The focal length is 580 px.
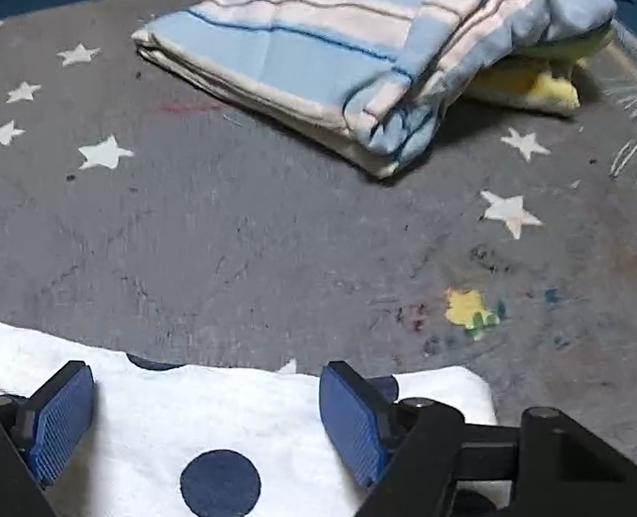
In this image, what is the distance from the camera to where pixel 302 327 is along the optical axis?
0.20m

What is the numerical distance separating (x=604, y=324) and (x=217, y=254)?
0.16 metres

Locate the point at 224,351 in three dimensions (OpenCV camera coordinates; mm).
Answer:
(-32, 32, 195)

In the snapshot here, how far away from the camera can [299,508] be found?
0.423 feet

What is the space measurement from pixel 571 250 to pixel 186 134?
0.19 m

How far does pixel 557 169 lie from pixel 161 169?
0.19 m

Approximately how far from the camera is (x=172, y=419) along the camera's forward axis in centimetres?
13.9

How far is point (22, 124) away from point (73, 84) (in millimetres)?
45

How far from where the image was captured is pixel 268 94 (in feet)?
0.88

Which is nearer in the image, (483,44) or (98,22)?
(483,44)

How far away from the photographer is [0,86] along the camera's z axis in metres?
0.32

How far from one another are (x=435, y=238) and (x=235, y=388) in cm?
11.8

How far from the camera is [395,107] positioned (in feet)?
0.81

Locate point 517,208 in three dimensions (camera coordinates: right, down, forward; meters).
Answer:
(0.090, -0.021, 0.247)

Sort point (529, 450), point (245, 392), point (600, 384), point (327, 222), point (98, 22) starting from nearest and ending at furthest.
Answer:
point (529, 450) → point (245, 392) → point (600, 384) → point (327, 222) → point (98, 22)

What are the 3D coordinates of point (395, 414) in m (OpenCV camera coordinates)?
(0.015, 0.028, 0.102)

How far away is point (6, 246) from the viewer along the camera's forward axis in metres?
0.23

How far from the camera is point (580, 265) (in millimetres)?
225

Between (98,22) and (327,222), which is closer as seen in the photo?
(327,222)

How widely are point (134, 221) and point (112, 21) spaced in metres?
0.23

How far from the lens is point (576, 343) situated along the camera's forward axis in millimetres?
199

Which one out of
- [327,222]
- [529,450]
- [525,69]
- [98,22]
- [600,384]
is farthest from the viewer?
[98,22]

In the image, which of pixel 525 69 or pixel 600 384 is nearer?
pixel 600 384
